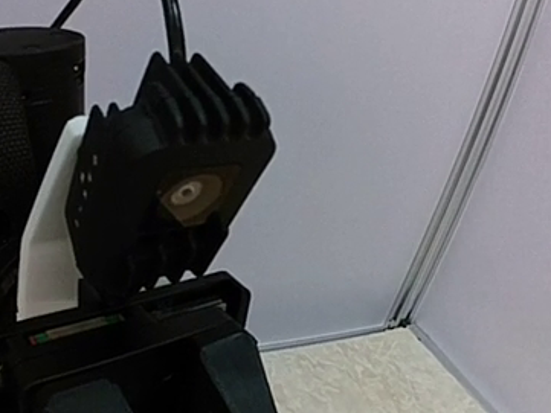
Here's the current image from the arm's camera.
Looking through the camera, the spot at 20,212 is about 178 mm away.
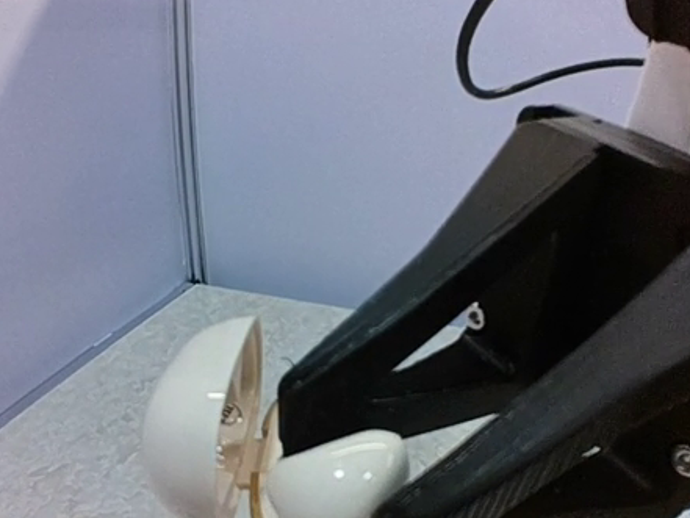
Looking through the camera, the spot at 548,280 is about 101 mm away.
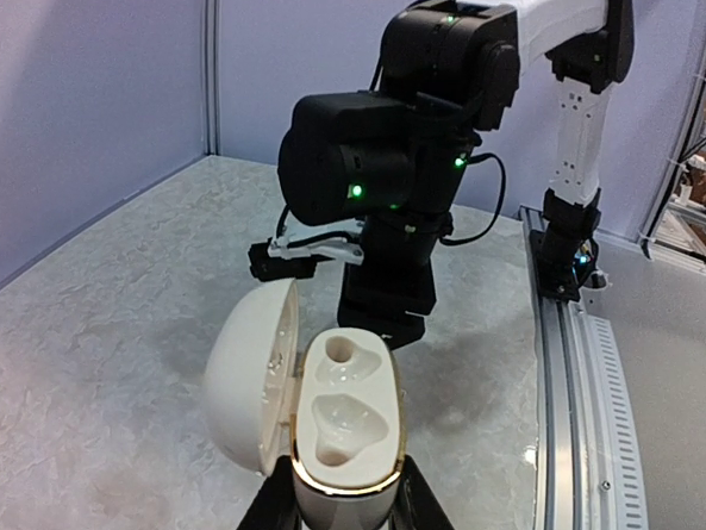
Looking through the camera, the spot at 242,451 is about 72 mm away.
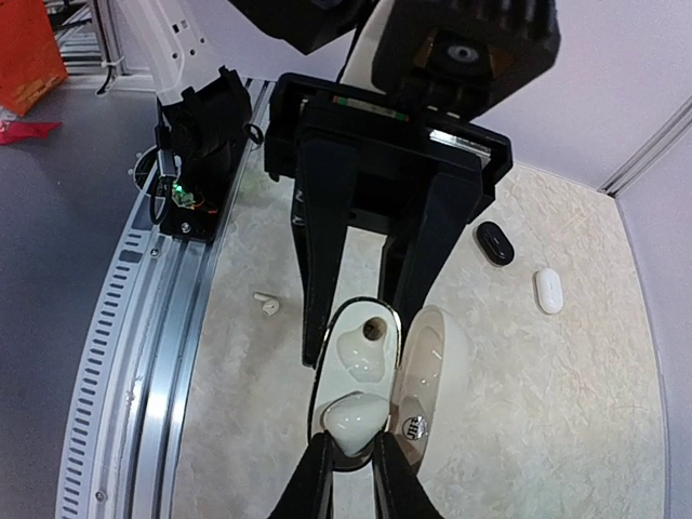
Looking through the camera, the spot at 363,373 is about 102 mm away.
